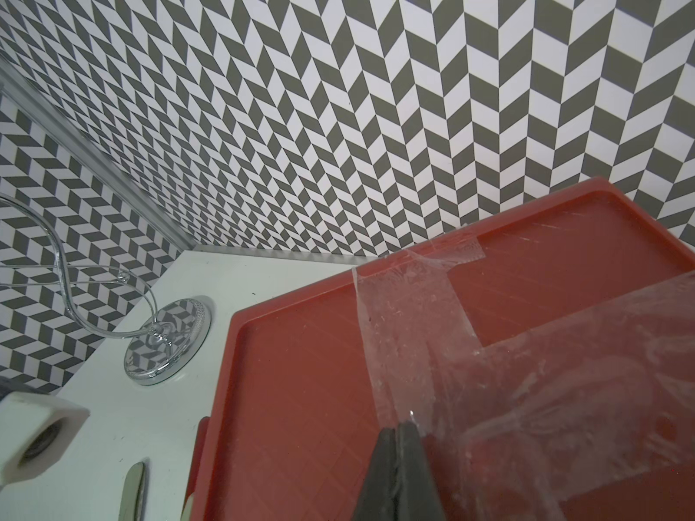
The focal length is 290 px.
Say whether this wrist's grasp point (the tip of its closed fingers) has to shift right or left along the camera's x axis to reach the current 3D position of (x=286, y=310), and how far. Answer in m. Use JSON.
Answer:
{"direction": "left", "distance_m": 0.043}

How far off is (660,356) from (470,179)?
31.9 cm

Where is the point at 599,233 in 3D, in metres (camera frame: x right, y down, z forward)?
(0.123, -0.012, 0.136)

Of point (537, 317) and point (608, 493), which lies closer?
point (608, 493)

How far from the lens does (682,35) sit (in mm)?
230

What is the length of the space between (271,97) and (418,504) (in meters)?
0.45

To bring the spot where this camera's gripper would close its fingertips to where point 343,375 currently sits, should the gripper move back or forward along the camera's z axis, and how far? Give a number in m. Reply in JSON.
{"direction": "forward", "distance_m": 0.038}

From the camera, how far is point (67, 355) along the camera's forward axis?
24.88 inches

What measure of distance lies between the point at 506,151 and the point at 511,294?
0.911 ft

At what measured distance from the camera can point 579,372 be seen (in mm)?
107

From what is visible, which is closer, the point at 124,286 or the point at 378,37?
the point at 378,37

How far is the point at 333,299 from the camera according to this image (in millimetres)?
157

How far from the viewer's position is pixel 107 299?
2.241 feet

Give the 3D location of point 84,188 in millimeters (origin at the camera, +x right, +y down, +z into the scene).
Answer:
(-567, -144, 672)

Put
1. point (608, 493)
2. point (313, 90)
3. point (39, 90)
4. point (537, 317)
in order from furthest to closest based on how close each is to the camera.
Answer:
point (39, 90), point (313, 90), point (537, 317), point (608, 493)

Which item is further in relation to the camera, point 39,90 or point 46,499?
point 39,90

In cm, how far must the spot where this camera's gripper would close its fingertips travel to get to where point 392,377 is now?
3.5

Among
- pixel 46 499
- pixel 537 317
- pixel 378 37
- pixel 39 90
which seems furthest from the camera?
pixel 39 90

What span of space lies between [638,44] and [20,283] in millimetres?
937

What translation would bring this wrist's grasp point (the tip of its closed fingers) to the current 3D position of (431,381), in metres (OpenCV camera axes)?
(0.025, -0.007, 0.028)

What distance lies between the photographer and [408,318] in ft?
0.46

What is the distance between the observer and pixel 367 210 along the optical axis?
0.50m

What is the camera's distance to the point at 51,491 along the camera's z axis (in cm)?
45.0

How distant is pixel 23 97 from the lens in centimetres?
58.2

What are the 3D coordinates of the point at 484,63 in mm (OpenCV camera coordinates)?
(139, -184, 293)

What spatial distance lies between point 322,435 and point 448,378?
5.6cm

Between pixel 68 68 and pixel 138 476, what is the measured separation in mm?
603
